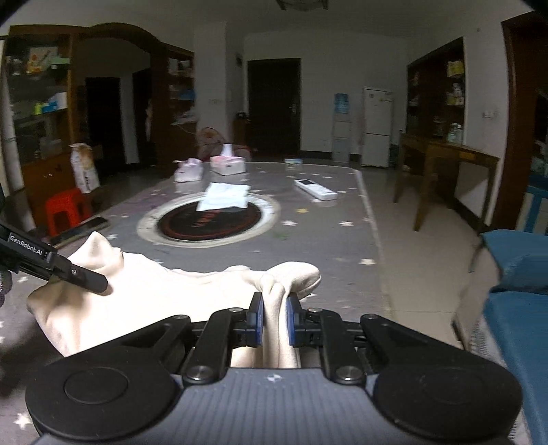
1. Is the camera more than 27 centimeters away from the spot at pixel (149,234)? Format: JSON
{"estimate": true}
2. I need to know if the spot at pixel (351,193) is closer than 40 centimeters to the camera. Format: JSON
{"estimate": false}
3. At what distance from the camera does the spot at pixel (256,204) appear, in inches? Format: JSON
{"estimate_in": 24.0}
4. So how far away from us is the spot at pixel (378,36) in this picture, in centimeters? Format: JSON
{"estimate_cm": 336.6}
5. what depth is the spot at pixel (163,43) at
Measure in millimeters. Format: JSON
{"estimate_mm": 2643}
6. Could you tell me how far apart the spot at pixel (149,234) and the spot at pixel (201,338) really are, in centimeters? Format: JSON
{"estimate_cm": 46.1}
